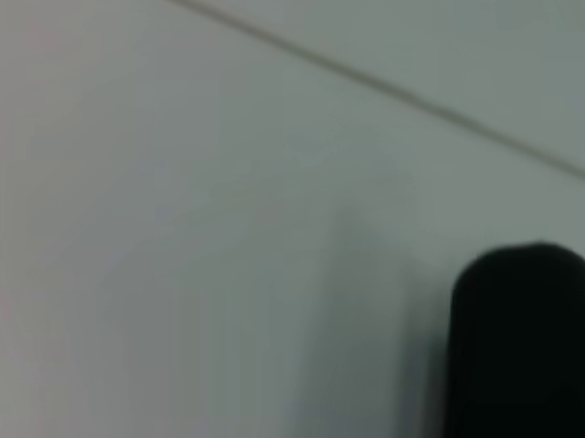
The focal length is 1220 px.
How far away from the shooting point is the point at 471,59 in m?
0.359

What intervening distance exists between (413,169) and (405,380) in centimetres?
6.7

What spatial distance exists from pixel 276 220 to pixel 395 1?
0.110 m

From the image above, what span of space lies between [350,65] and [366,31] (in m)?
0.019

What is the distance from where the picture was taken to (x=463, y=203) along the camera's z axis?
1.033 feet

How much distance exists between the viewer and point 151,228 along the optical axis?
0.239 meters

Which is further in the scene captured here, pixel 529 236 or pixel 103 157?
pixel 529 236

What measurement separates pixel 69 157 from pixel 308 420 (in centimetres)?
6.8

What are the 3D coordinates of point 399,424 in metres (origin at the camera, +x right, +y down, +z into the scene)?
(0.022, 0.043, 0.253)

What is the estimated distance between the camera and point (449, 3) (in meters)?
0.369

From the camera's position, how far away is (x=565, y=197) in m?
0.352

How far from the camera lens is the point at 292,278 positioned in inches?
10.13

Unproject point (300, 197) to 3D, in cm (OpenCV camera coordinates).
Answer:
(0.2, -0.5, 27.4)

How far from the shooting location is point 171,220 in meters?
0.244

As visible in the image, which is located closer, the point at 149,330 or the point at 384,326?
the point at 149,330

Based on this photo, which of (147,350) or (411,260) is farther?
(411,260)

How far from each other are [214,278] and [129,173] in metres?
0.026

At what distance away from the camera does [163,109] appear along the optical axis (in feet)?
0.856

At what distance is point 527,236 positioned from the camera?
325mm

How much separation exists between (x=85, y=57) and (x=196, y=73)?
0.093 ft

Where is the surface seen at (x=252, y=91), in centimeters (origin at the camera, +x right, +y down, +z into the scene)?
(-0.9, -2.9, 28.4)

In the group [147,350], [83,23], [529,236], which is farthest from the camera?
[529,236]

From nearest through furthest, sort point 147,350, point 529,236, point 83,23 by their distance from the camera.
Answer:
point 147,350 → point 83,23 → point 529,236
